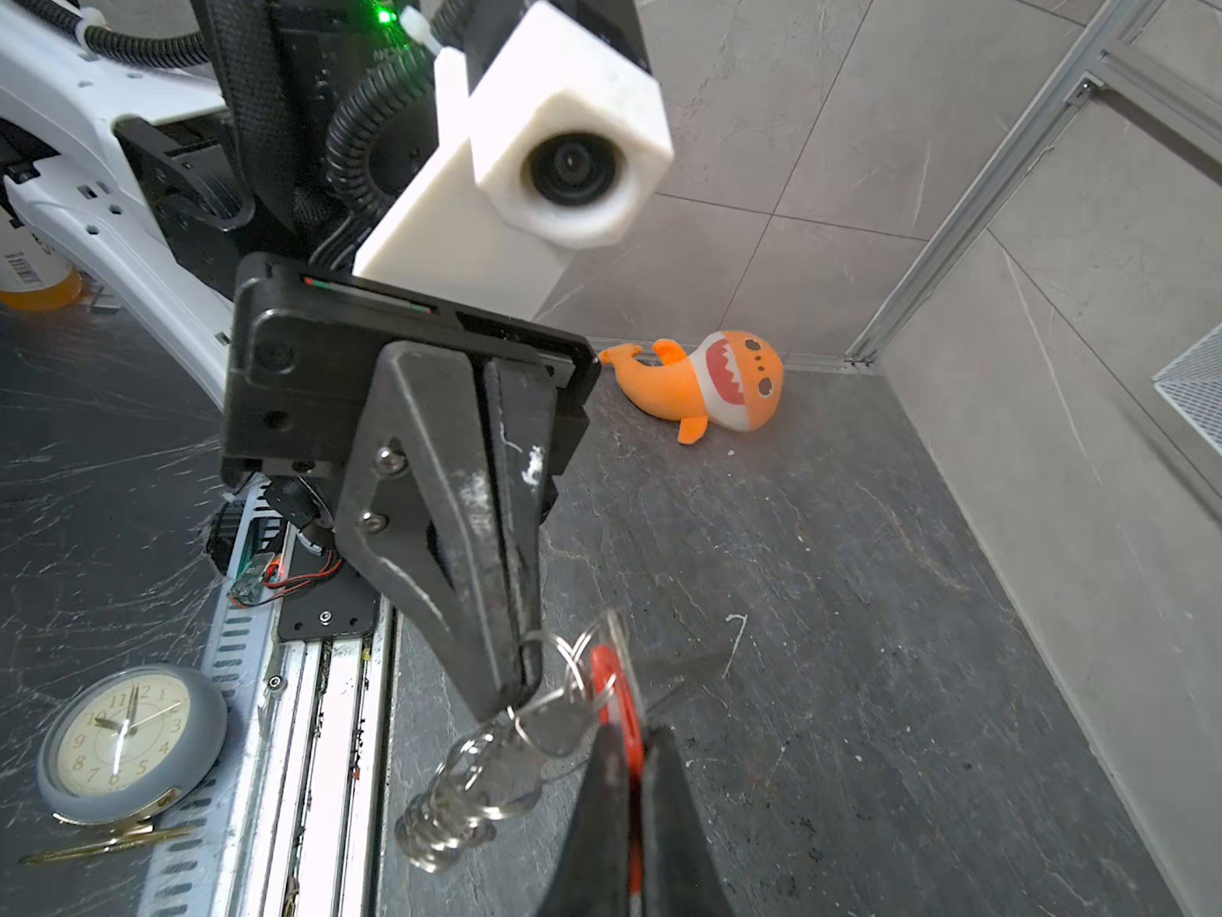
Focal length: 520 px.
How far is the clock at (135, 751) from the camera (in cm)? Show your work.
Real size ≈ 9.0 cm
Endpoints: (94, 685), (169, 805)
Size in the image = √((169 − 94)² + (805 − 685)²) = 142 px
Depth = focal length × real size / size in the image = 520 × 9.0 / 142 = 33.0 cm
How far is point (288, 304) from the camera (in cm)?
11.4
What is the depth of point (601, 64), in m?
0.10
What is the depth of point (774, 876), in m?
0.42
